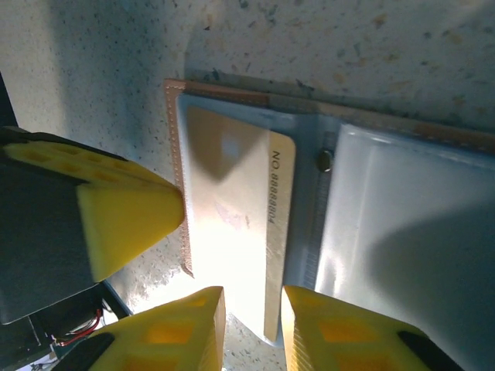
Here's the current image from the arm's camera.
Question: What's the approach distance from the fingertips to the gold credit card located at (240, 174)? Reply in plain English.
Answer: Ignoring sideways offset, the gold credit card located at (240, 174) is ahead of the fingertips along the gripper's pointing direction by 2.8 cm.

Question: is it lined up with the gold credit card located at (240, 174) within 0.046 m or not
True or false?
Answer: true

